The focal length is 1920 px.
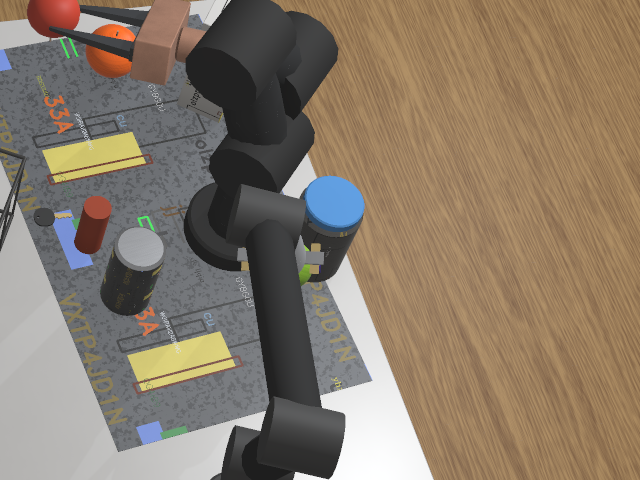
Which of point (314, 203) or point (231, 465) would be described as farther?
point (314, 203)

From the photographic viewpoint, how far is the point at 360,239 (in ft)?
12.136

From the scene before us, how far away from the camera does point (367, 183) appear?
12.388 ft

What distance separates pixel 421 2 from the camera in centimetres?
407.0

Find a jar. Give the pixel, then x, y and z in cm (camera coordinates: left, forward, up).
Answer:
(331,220), at (-1.5, 248.7, 2.5)

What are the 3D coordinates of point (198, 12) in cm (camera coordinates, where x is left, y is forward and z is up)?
(17.7, 280.3, 33.2)

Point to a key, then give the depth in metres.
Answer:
(48,217), 2.544 metres

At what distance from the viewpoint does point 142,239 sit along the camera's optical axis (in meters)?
2.420

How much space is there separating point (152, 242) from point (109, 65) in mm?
343

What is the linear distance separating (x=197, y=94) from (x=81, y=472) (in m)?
0.590

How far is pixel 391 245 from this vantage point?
12.172ft

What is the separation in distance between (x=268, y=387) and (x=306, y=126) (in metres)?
0.503

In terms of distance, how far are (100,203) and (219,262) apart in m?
0.186

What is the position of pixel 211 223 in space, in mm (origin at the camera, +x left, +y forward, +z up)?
(145, 2558, 22)

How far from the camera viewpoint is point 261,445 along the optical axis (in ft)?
6.570

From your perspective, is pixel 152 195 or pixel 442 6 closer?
pixel 152 195

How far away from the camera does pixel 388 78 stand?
3934 mm

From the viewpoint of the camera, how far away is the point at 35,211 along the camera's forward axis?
2.544 m

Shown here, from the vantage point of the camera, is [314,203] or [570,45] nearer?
[314,203]
